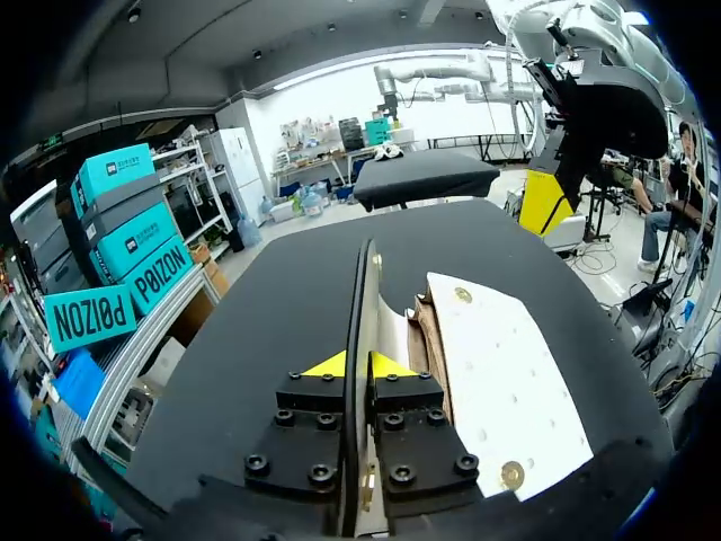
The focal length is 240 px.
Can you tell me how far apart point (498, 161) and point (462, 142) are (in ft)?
2.834

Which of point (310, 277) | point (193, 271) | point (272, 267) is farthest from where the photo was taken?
point (193, 271)

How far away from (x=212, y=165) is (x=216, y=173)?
23.2 centimetres

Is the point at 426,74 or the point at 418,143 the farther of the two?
the point at 418,143

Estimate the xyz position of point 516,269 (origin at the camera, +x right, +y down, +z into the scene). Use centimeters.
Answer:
(25.5, 0.2, 32.9)

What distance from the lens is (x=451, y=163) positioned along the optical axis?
1160mm

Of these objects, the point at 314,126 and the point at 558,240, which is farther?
the point at 314,126

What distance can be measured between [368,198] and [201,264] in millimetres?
788

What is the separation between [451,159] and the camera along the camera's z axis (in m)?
1.293

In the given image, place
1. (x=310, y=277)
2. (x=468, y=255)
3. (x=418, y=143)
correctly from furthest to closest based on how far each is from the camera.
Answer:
(x=418, y=143), (x=310, y=277), (x=468, y=255)

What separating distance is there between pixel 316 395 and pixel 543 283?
0.362m

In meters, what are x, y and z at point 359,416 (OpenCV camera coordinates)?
(0.000, 0.056, 0.078)

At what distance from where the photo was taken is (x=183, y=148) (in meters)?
2.333

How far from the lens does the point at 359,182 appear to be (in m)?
1.219

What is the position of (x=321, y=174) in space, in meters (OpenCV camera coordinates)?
(-0.788, -1.940, 4.593)

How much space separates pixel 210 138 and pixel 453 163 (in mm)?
4014

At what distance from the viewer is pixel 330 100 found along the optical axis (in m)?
4.108

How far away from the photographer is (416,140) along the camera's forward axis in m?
3.970

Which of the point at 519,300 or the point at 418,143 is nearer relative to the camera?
the point at 519,300

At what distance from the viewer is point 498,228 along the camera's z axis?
45.5cm

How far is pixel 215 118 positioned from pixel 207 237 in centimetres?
298.3

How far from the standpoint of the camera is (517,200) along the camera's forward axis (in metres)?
1.713

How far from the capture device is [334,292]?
0.412m
